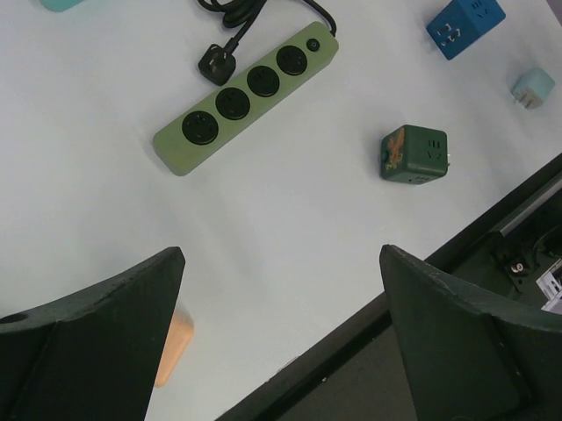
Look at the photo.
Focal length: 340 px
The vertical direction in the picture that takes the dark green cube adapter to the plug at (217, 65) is up.
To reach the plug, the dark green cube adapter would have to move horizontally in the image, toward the left.
